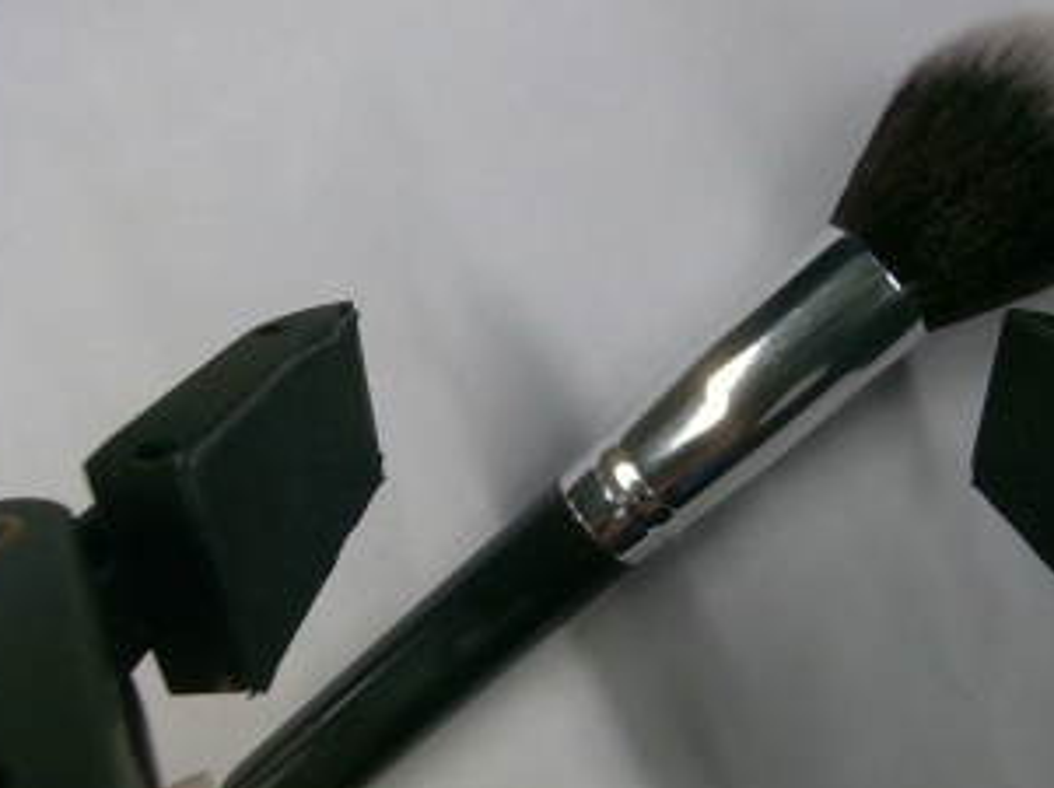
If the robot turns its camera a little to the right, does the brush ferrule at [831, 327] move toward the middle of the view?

yes

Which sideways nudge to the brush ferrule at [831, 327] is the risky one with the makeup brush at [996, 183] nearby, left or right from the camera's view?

right

